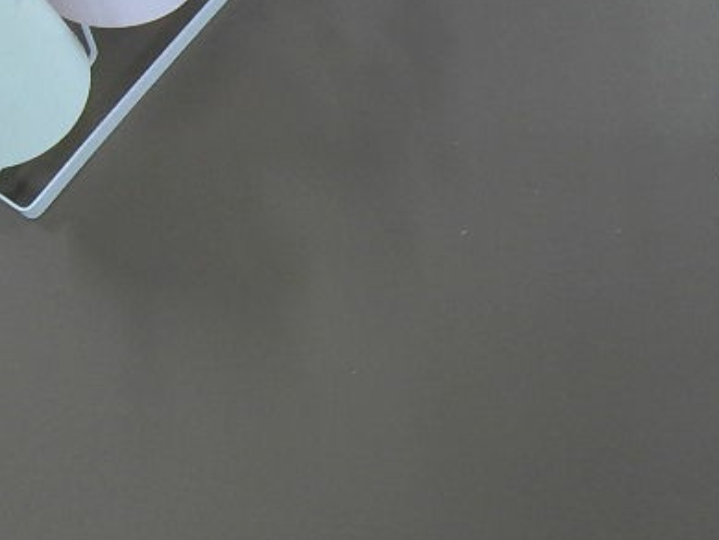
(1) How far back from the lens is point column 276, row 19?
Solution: approximately 46.2 centimeters
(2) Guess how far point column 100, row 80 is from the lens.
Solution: approximately 44.8 centimeters
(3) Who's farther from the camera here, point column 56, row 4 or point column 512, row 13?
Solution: point column 512, row 13
